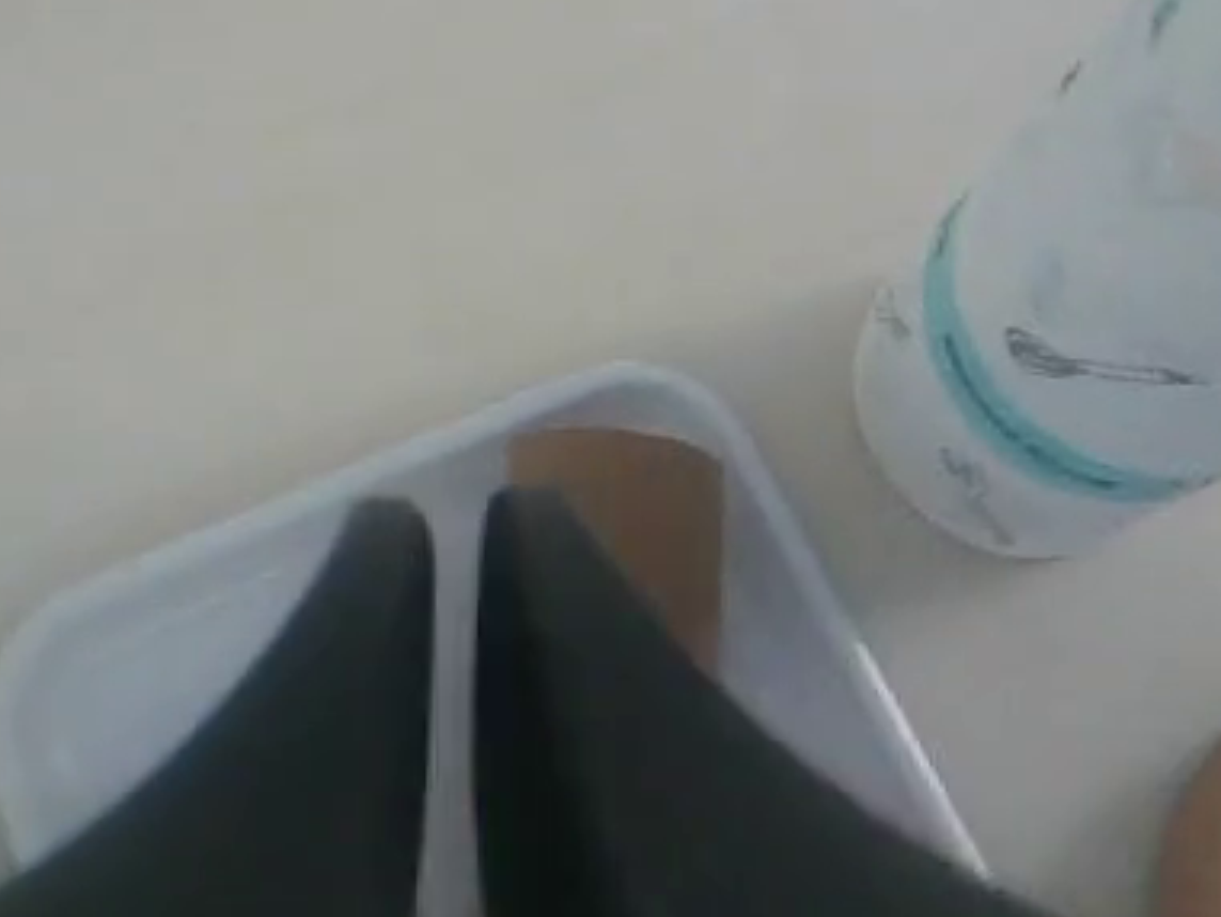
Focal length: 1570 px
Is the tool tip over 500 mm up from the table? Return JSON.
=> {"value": false}
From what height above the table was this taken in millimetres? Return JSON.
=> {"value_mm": 381}
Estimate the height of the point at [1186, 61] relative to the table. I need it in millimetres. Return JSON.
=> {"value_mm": 180}
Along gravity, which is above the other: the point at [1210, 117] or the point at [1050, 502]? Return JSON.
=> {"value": "point at [1210, 117]"}
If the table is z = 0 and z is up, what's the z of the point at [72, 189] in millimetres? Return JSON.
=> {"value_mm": 0}
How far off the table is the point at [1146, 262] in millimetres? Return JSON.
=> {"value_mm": 146}
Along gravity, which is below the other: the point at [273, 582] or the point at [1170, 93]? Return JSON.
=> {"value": "point at [273, 582]"}
